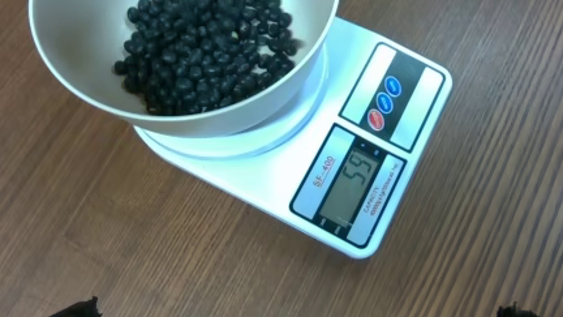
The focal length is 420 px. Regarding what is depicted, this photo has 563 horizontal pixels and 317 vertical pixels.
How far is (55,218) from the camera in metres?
0.302

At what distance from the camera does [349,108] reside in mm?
290

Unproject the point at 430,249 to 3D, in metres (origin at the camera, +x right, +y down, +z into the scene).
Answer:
(0.100, 0.061, 0.274)

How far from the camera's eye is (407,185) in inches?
11.44

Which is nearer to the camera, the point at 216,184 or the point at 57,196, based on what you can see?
the point at 216,184

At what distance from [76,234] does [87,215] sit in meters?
0.014

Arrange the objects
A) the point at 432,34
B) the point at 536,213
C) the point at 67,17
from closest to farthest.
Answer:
the point at 67,17 → the point at 536,213 → the point at 432,34

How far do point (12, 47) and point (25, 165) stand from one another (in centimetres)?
10.5

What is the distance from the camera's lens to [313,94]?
0.281 m

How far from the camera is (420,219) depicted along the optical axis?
28.2cm

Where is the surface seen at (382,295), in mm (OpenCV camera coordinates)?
(66, 89, 267)

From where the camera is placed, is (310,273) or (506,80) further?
(506,80)

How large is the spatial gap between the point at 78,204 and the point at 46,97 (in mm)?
93

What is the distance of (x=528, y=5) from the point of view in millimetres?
335

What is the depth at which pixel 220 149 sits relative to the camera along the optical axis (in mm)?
272

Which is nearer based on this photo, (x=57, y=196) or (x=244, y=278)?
(x=244, y=278)

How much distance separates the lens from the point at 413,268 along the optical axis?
0.890 feet

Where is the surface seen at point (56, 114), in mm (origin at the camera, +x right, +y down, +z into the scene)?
(-169, -33, 331)

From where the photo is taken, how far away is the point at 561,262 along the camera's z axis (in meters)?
0.265

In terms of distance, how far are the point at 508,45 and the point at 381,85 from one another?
11.9 centimetres

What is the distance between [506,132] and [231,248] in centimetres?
21.4

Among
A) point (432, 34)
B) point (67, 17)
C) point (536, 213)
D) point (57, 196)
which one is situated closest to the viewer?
point (67, 17)
